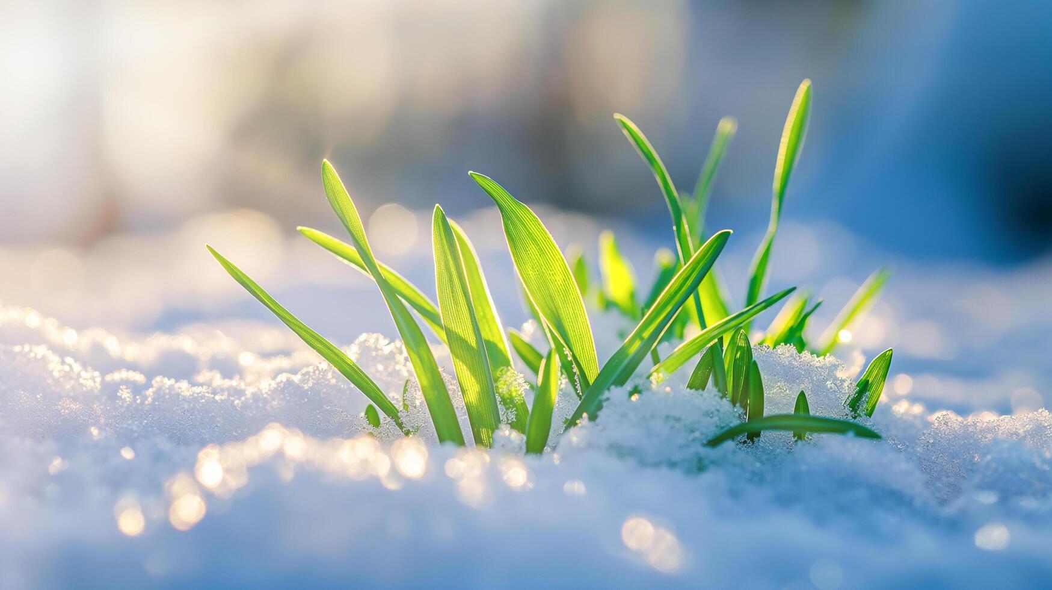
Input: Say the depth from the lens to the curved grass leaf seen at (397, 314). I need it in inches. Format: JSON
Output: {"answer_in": 7.5}
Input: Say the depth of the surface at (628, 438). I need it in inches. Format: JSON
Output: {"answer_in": 6.7}
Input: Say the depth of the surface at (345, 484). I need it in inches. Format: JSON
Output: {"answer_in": 5.4}
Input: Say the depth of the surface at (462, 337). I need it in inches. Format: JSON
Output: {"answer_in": 7.5}
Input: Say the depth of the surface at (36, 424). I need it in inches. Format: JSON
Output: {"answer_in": 7.7}
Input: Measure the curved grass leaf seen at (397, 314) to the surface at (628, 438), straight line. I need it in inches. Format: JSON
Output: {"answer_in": 2.3}
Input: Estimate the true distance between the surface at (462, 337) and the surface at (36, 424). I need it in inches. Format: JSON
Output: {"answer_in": 4.0}
